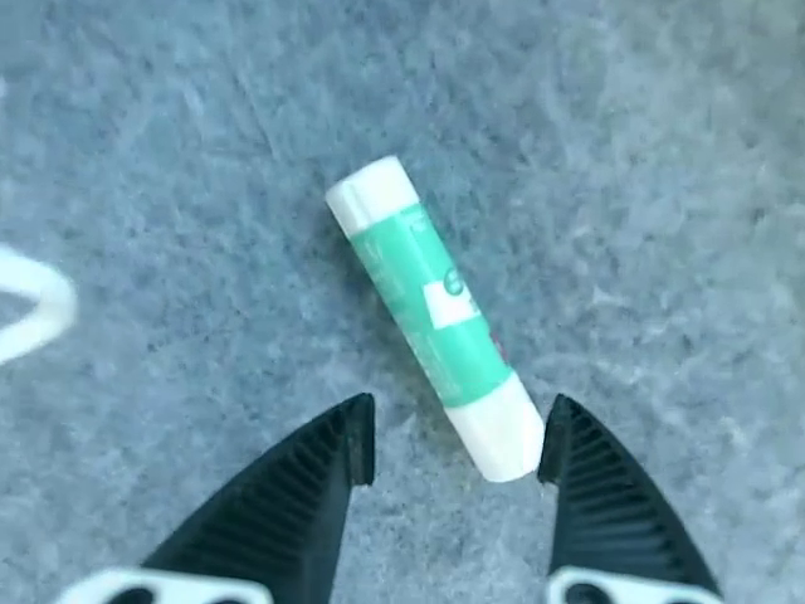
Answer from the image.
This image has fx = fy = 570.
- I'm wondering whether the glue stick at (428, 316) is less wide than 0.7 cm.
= No.
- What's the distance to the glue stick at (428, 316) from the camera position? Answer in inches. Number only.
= 4.9
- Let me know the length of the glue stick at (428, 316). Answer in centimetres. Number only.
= 7.7
